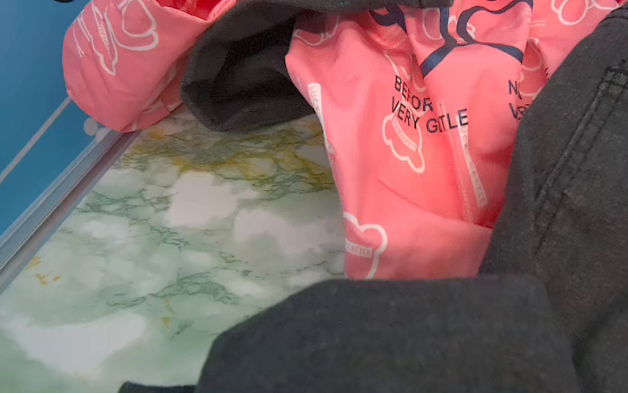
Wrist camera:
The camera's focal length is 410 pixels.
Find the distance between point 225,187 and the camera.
10.7 in
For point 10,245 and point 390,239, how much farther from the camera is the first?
6.7 in
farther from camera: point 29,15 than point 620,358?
yes
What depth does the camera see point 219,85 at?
10.1 in
